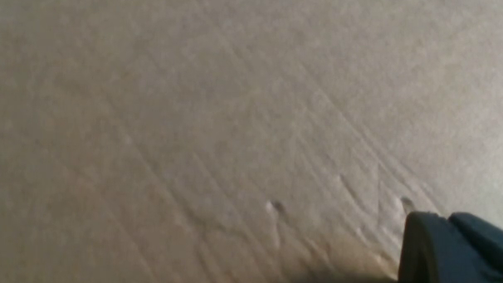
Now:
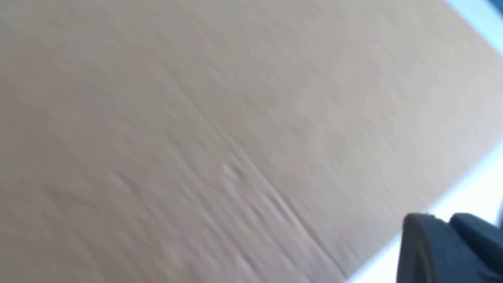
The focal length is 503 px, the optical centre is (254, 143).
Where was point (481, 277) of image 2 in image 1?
on the gripper
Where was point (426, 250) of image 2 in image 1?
on the gripper
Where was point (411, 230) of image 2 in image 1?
on the gripper
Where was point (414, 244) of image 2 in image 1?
on the gripper
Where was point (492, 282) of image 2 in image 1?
on the gripper
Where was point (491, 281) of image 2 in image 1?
on the gripper
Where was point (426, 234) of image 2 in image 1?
on the gripper
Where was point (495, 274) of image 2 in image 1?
on the gripper
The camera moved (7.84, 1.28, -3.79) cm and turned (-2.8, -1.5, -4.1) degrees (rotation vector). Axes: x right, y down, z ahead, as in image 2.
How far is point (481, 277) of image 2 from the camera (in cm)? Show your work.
In image 1: it moves with the camera, so can't triangulate
Depth by eye ~ 8.8 cm
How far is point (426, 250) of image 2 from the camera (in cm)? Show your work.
In image 1: it moves with the camera, so can't triangulate
Depth by eye ~ 9.8 cm
